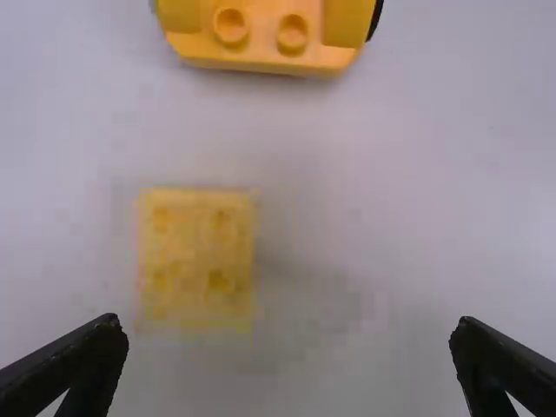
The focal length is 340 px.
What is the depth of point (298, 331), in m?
0.122
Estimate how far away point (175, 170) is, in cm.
11.4
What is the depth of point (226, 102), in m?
0.113
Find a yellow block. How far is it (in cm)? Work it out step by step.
Location: (195, 239)
Endpoints: (140, 260), (251, 260)
Span in pixels = 251 - 140 = 111 px
Physical span ~ 3.1 cm
Depth = focal length * physical span / span in pixels = 340 * 3.1 / 111 = 9.5 cm
